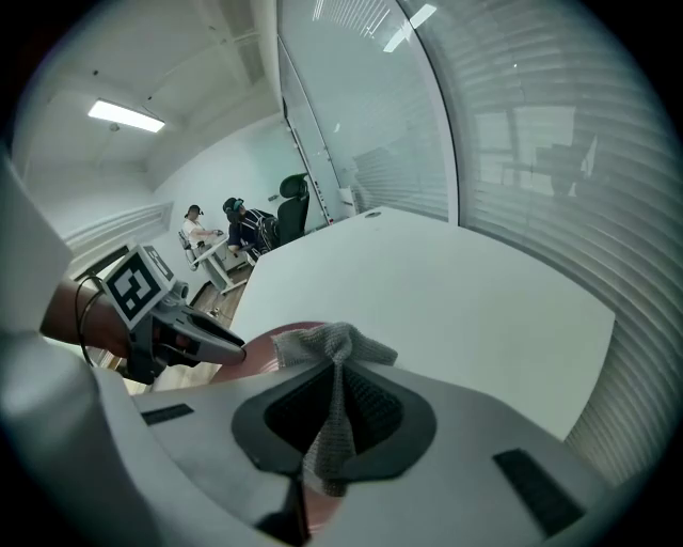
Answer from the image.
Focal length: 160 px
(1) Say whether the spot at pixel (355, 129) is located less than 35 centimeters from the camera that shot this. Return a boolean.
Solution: False
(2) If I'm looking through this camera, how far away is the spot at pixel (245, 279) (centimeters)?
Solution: Around 249.9 centimeters
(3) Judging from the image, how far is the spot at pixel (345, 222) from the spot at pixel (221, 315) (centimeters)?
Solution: Around 228.5 centimeters
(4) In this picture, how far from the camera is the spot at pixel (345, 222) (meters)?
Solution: Around 0.637 meters
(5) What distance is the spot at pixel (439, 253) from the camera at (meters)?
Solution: Around 0.290 meters
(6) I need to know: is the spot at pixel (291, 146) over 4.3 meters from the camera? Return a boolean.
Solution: False
